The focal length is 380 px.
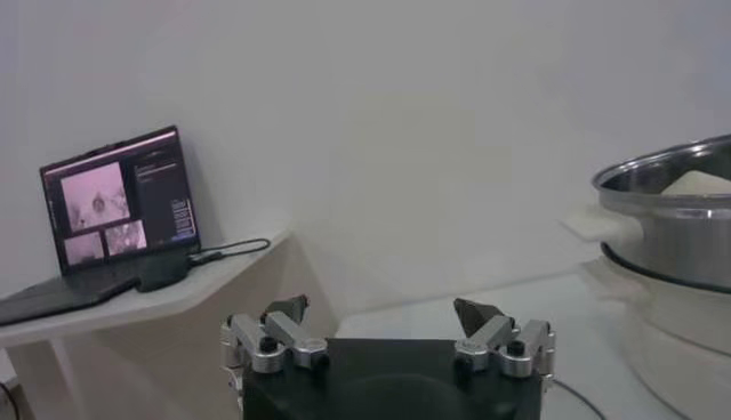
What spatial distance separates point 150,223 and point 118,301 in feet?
0.982

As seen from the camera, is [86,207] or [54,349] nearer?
[86,207]

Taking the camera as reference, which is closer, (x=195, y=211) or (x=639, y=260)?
(x=639, y=260)

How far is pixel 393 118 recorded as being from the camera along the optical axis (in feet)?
2.291

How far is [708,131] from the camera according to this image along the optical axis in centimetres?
61.1

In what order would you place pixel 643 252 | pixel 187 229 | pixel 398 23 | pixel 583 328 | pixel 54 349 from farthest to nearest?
1. pixel 54 349
2. pixel 187 229
3. pixel 398 23
4. pixel 583 328
5. pixel 643 252

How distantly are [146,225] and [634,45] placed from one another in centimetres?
96.1

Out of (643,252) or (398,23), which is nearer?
(643,252)

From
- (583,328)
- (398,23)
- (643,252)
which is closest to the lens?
(643,252)

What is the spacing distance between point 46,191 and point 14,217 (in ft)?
0.494

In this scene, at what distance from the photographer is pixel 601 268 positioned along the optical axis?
39.0 cm

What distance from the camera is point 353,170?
72.7cm

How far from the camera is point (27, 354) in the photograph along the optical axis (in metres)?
0.921

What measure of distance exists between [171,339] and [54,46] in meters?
0.687

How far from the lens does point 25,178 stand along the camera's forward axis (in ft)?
2.833

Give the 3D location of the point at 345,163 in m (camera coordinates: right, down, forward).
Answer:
(-0.042, -0.092, 0.727)

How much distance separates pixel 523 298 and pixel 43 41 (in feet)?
3.616

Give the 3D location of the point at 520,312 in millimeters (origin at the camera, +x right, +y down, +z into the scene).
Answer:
(248, 163, 607)

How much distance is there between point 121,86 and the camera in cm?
78.3

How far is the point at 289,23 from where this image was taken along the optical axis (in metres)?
0.700

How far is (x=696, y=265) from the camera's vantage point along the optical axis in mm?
288

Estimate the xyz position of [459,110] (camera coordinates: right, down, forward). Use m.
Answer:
(0.166, -0.183, 0.677)

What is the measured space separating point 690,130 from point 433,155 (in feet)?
1.387
